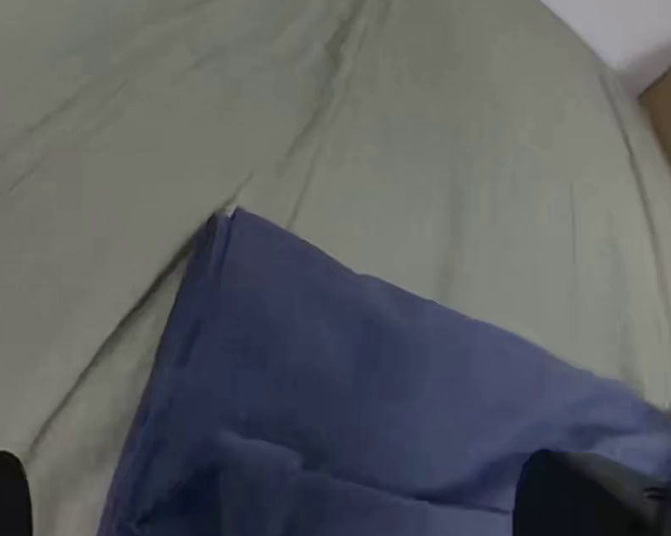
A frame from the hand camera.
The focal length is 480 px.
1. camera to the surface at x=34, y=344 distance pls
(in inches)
5.9 in.
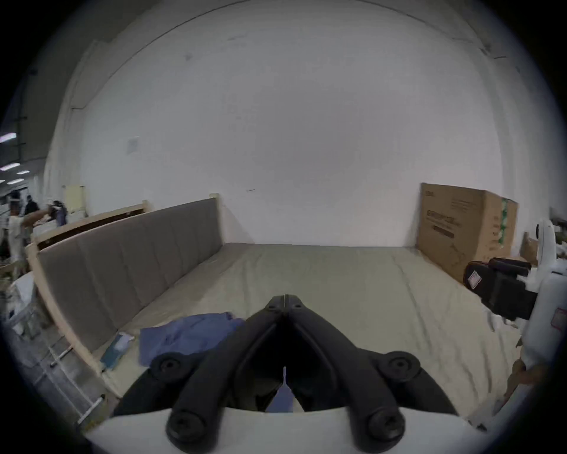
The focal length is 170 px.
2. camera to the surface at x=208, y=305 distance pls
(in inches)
21.8 in.
